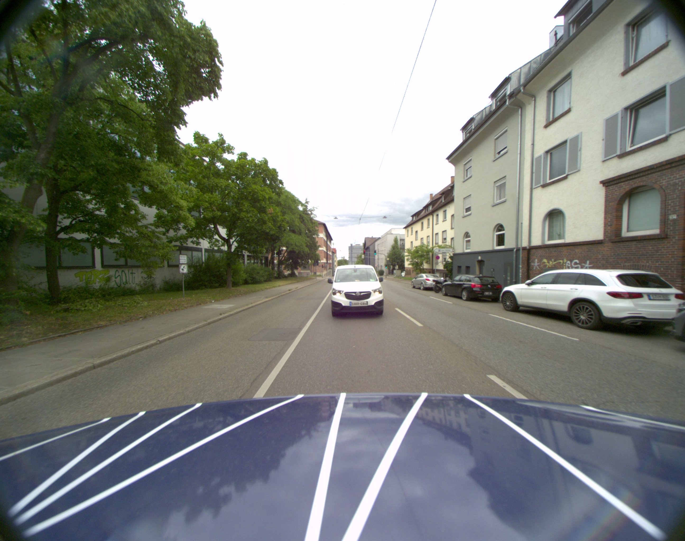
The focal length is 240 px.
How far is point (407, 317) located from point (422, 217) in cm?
3641

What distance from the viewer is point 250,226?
1631 centimetres

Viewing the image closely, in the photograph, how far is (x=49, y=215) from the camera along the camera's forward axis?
789cm

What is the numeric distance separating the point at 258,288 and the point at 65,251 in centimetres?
1136

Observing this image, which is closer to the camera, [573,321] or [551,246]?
[573,321]

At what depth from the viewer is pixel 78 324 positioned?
6561 millimetres

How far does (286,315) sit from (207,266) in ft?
38.2

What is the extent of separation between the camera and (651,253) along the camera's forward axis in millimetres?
8229

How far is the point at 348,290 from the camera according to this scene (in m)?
7.79

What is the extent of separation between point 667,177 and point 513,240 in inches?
287

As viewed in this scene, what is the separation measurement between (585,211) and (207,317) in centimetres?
1610

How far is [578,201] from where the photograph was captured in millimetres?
10848

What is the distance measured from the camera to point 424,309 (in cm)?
1035

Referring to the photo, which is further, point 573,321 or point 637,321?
point 573,321

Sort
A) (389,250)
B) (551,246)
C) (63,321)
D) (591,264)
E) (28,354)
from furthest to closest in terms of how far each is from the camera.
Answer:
(389,250) > (551,246) > (591,264) > (63,321) > (28,354)

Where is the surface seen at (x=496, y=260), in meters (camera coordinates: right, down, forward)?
(10.59, -0.87, 16.66)

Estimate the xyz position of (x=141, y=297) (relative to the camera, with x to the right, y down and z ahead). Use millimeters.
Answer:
(-11064, 1314, 13177)

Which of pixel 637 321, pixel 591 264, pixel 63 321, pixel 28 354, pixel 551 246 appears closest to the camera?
pixel 28 354

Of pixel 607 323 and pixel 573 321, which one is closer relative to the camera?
pixel 607 323

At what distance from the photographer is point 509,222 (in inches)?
608

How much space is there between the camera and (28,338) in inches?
210

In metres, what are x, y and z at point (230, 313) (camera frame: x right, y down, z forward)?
(-4.38, 1.56, 9.27)

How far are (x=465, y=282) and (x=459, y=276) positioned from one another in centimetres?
1001
